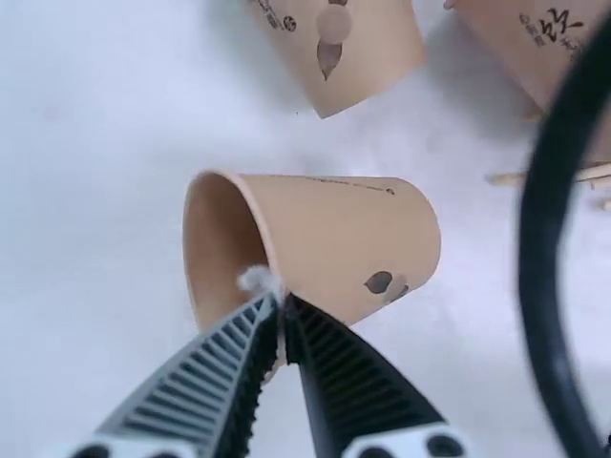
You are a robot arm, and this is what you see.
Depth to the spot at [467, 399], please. I'd say 273 mm.
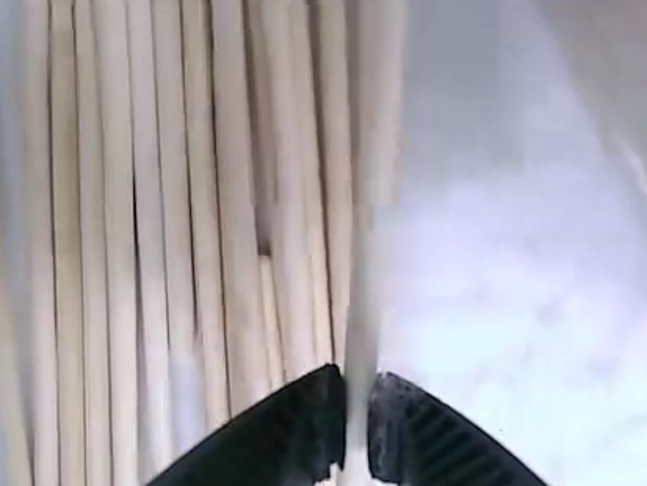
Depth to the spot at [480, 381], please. I'd say 180 mm.
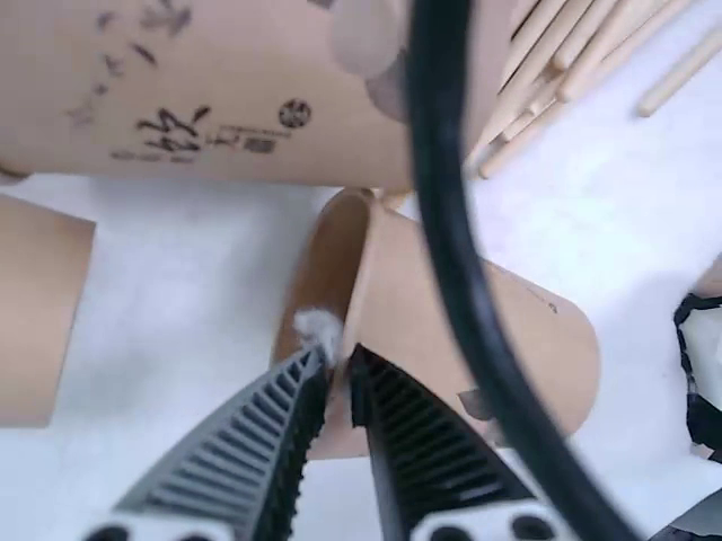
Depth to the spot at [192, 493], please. I'd say 86 mm.
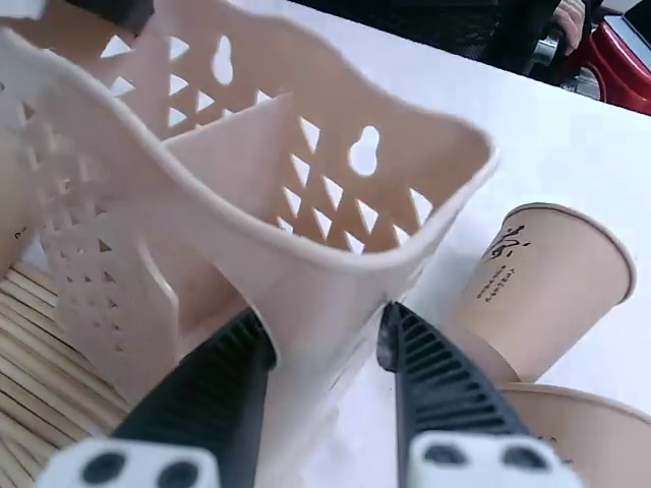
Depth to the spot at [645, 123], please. I'd say 406 mm.
